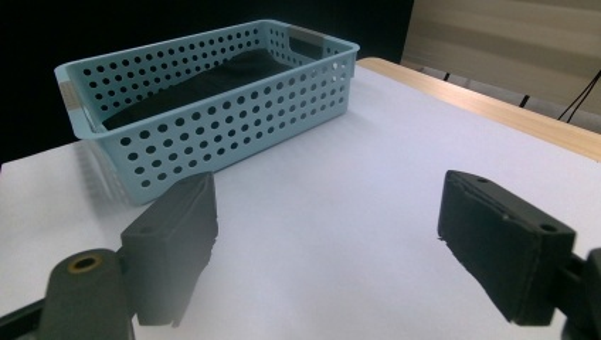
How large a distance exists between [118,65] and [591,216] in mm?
515

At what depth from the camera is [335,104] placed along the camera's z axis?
376 millimetres

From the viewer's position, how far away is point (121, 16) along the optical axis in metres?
0.84

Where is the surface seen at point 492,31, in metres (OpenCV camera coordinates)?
(0.813, -0.582, 1.290)

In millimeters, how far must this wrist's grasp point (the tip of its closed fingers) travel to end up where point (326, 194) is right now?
178

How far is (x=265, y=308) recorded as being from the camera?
8.21 inches

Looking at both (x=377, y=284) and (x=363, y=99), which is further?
(x=363, y=99)

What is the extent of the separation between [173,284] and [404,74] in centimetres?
54.7

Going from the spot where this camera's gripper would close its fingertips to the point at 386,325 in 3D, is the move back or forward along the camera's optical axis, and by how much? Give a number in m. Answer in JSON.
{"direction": "forward", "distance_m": 0.083}

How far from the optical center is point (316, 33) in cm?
40.3

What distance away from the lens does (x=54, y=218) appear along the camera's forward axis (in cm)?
28.2

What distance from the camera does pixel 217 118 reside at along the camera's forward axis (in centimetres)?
28.3

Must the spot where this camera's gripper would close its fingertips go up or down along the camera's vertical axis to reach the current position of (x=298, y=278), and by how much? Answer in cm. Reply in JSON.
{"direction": "down", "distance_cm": 7.3}

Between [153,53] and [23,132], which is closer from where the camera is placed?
[153,53]

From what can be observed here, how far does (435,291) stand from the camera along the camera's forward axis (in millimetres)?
211

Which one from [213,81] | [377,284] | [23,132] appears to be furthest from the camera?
[23,132]

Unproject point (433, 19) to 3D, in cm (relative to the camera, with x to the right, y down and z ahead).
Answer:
(63.0, -71.3, 145.1)

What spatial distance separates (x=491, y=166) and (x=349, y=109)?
7.04 inches

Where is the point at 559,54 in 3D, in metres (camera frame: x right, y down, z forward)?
(0.976, -0.434, 1.153)

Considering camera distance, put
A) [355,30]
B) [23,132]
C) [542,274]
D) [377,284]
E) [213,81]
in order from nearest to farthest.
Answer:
[542,274], [377,284], [213,81], [23,132], [355,30]

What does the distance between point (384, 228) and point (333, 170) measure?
0.08m

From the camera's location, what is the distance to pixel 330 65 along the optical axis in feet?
1.09

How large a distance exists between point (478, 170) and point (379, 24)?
40.81 inches

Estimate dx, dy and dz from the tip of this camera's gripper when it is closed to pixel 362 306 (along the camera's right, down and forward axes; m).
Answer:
(0.033, 0.086, 0.094)

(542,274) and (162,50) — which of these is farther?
(162,50)

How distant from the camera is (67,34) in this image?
81.2cm
